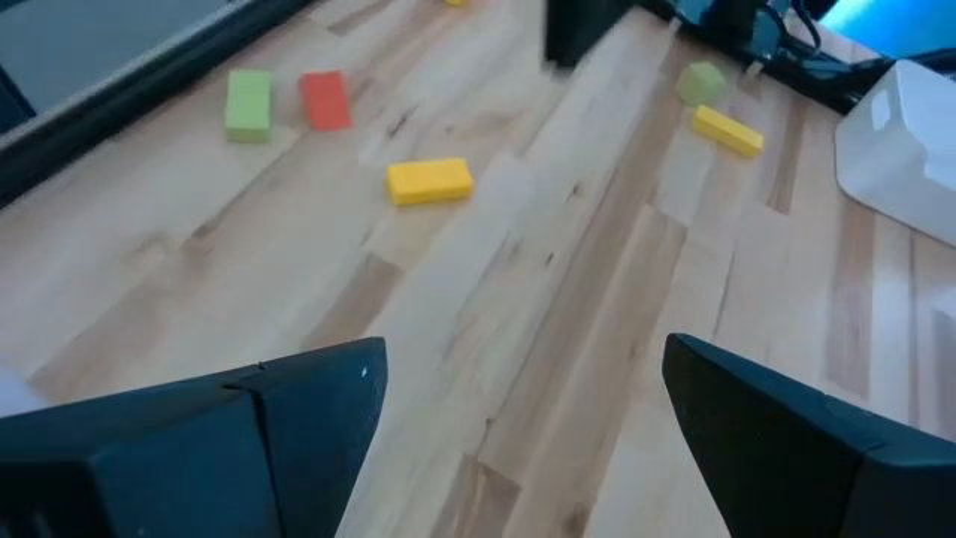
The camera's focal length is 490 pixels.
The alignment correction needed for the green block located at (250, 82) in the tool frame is 189 millimeters left and 68 millimeters up.
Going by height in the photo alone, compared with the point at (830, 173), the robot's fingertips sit lower.
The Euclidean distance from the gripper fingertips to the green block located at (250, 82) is 360 millimeters.
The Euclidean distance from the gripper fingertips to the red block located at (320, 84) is 346 millimeters.
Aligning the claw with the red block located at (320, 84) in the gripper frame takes 139 millimeters left and 66 millimeters up.
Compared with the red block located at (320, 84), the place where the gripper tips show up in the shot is lower.
